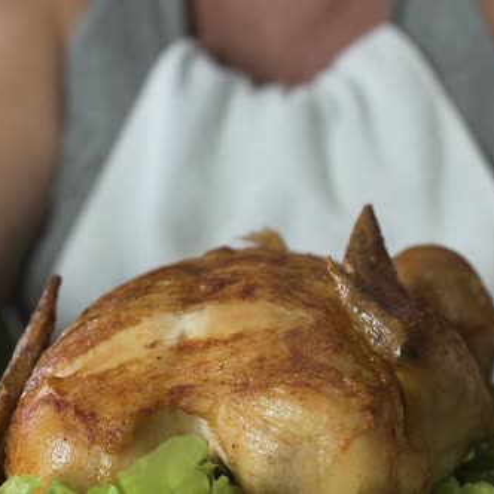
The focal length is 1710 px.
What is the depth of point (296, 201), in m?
1.30
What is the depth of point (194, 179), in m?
1.32
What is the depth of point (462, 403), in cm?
81.3
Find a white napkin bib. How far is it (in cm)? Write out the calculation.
Location: (292, 173)
Opposite edges: (95, 186), (484, 164)
Apparent size = √((484 - 95)² + (186 - 164)²) = 390 px
Real size ≈ 30.0 cm
Depth = focal length × real size / apparent size = 1710 × 30.0 / 390 = 131.5 cm
